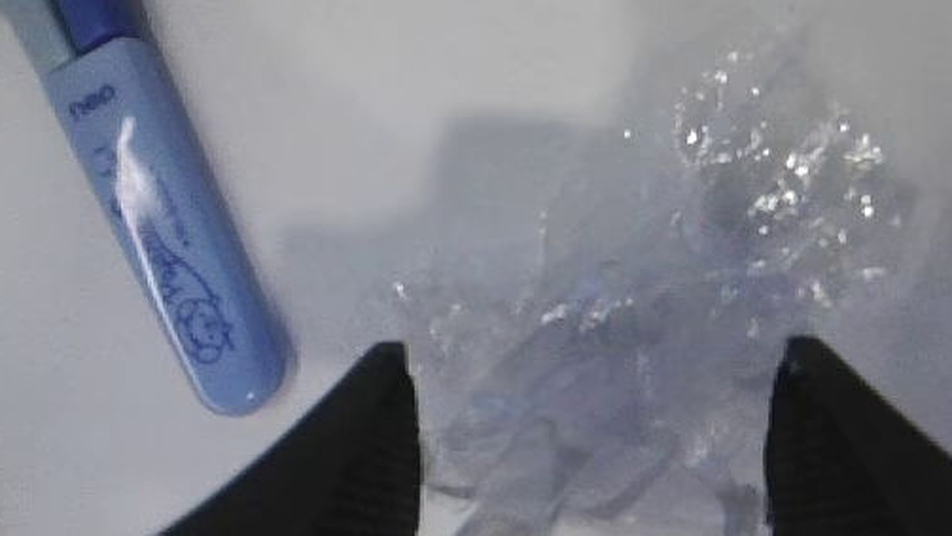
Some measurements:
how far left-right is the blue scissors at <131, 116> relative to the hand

left 7.8 centimeters

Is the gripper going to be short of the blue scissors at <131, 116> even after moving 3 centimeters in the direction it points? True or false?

true

